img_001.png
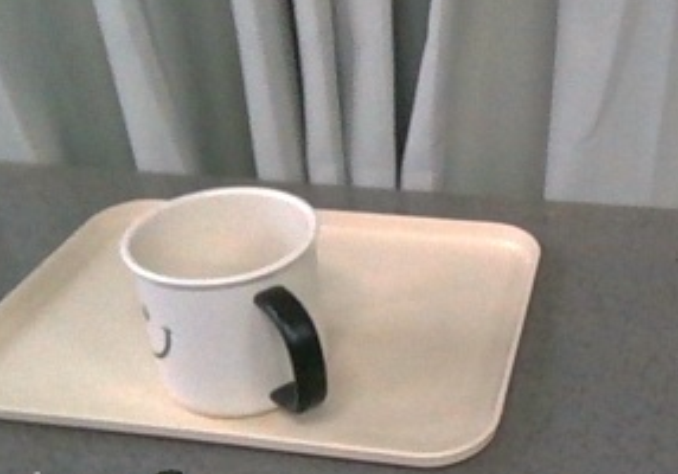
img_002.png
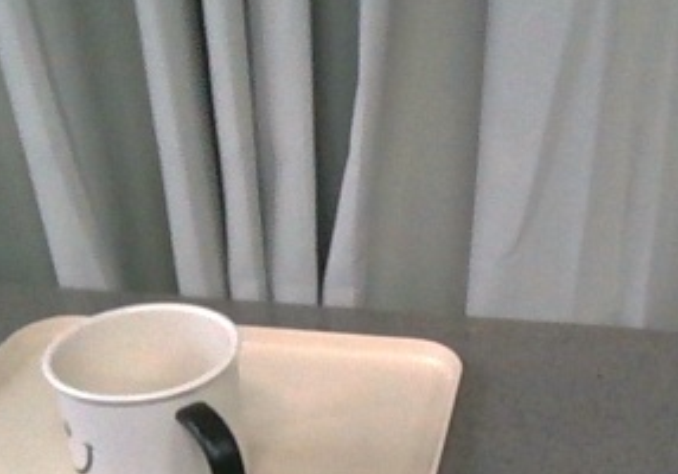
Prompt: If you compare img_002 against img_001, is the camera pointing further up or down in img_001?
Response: Down

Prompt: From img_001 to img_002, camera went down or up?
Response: Up

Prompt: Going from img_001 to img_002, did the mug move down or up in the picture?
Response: Down

